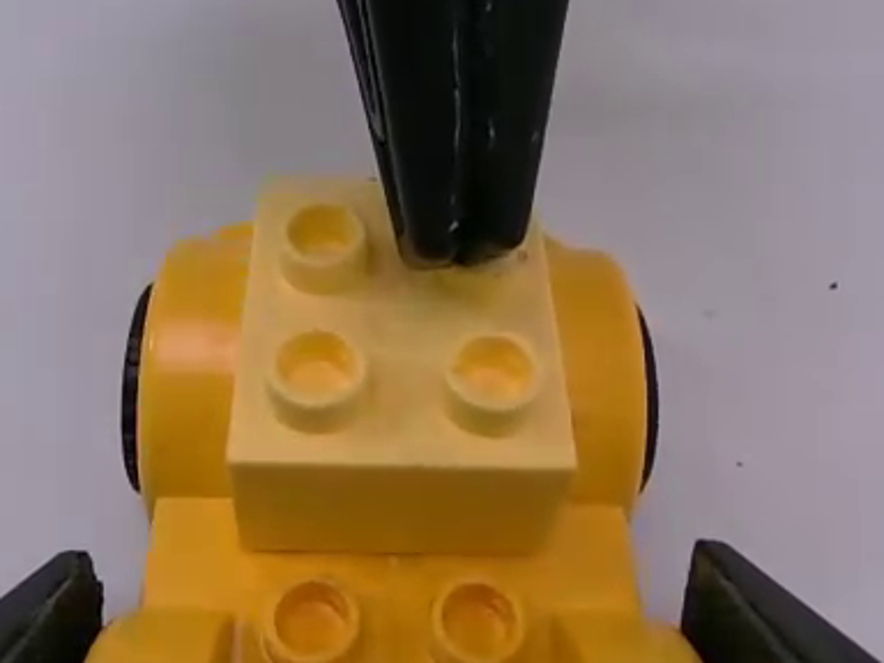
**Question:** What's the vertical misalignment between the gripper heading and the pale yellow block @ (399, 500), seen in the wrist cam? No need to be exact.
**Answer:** up by 14 millimetres

